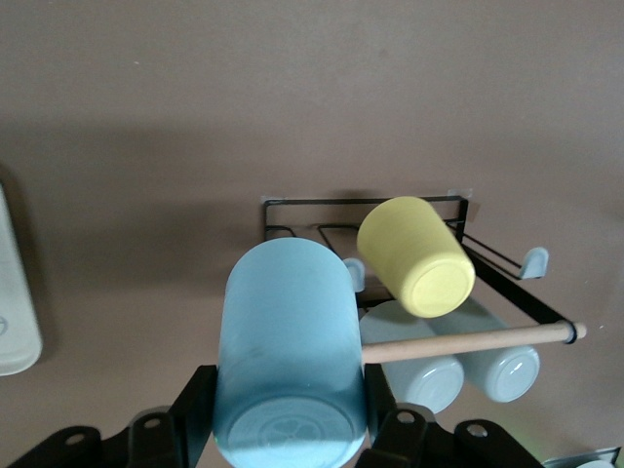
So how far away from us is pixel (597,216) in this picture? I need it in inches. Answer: 19.6 inches
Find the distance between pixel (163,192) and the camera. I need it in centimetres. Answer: 36.0 centimetres
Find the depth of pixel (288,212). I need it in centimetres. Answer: 39.3 centimetres
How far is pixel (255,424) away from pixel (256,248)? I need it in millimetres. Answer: 87 millimetres
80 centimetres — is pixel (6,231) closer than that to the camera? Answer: Yes
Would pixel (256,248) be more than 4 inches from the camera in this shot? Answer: Yes
